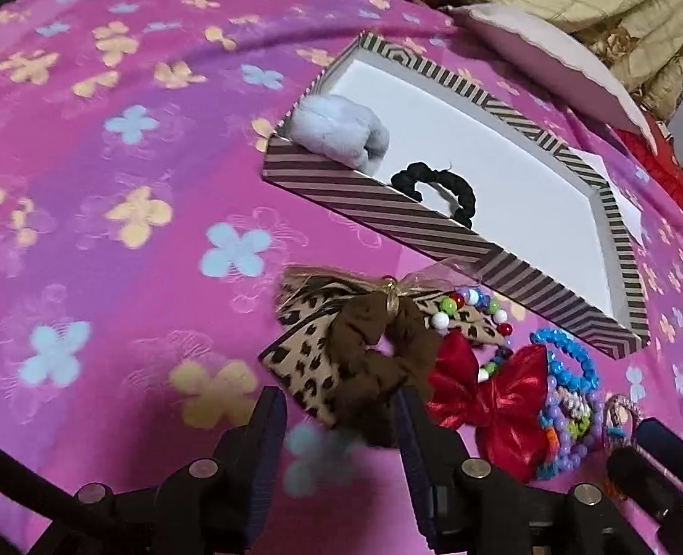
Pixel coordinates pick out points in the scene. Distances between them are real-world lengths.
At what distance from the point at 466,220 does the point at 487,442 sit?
0.499 feet

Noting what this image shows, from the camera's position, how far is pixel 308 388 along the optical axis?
6.66 inches

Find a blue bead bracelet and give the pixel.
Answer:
[571, 357]

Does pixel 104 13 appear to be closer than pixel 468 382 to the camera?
No

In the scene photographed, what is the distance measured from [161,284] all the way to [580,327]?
0.286 m

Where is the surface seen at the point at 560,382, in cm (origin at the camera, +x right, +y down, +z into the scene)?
(14.7, 6.8, 21.7)

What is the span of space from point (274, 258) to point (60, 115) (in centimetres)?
20.3

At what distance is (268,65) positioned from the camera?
30.8cm

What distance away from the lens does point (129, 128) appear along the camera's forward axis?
8.65 inches

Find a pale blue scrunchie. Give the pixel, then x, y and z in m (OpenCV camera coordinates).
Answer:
[342,132], at (0.001, -0.075, 0.187)

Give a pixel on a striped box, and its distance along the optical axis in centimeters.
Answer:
[456,246], 22.8 centimeters

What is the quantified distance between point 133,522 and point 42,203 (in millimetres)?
201

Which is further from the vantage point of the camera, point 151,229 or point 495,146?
point 495,146

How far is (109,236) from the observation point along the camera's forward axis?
0.178m

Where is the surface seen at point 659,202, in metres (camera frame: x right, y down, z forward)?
(0.595, -0.151, 0.517)

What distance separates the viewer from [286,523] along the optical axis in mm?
140

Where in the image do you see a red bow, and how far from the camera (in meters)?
(496, 397), 0.183 meters

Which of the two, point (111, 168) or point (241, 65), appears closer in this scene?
point (111, 168)

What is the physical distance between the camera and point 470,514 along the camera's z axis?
0.209 feet

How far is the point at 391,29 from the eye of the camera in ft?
1.403

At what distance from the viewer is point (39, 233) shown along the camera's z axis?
6.44 inches

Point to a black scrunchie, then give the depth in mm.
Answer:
(438, 191), 283 mm
